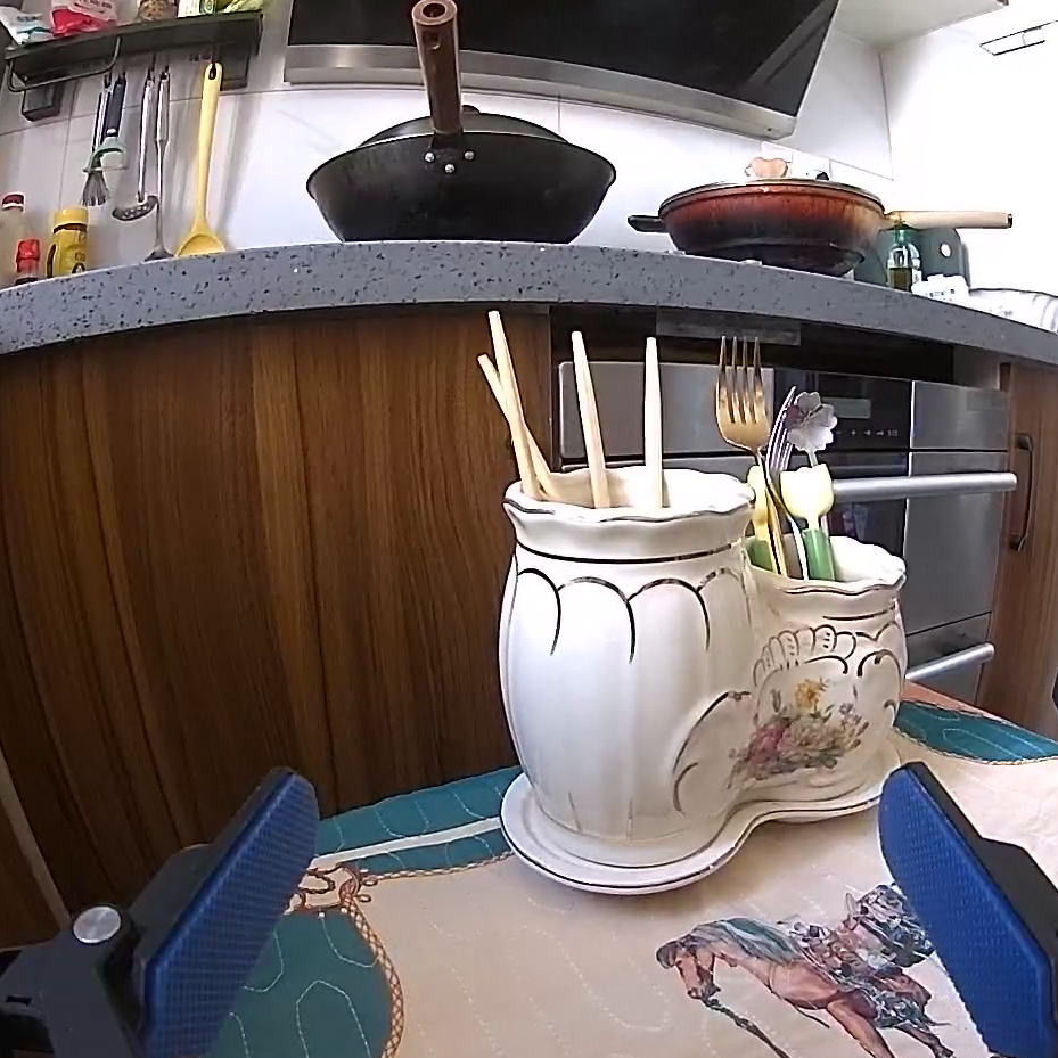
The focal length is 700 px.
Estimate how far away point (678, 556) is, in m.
0.210
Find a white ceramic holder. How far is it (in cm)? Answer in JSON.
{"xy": [691, 697], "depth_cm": 21.6}
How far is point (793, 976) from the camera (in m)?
0.207
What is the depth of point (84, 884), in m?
0.427
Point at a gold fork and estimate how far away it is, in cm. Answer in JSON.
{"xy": [743, 413], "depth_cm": 33.7}
